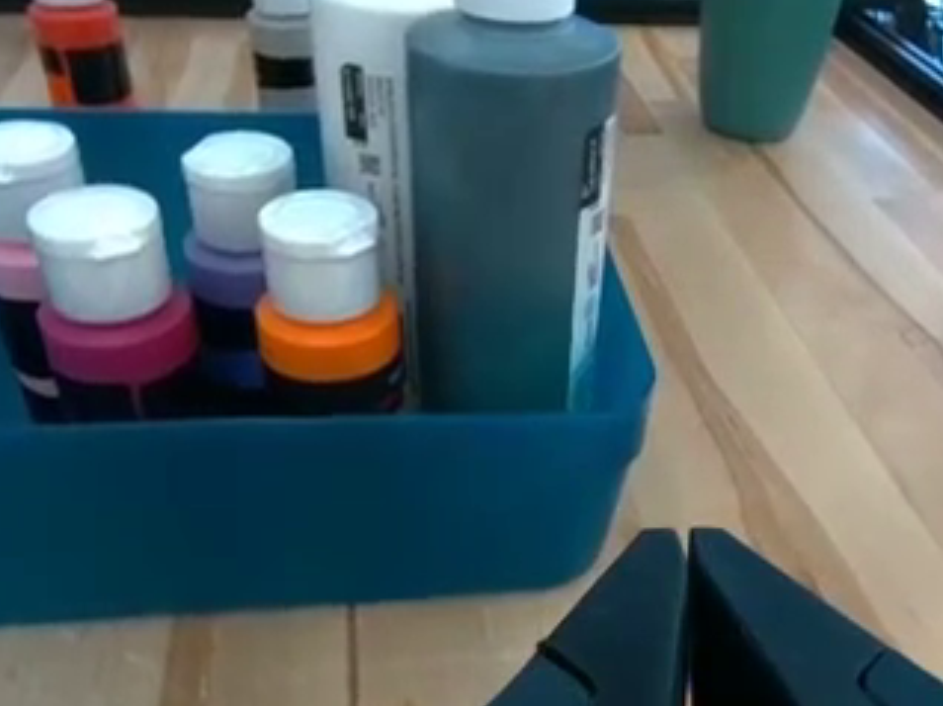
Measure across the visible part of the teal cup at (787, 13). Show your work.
Actual span ≈ 7.2 cm
Edges: (700, 8), (836, 16)
Span in pixels = √((836 - 700)² + (16 - 8)²) = 136 px
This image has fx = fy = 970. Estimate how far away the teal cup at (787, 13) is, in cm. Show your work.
Distance = focal length × actual span / span in pixels = 970 × 7.2 / 136 = 51.4 cm
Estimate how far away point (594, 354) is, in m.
0.26
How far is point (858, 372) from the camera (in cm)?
37.0
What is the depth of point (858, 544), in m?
0.29
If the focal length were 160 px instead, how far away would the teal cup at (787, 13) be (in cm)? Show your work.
Distance = focal length × actual span / span in pixels = 160 × 7.2 / 136 = 8.5 cm
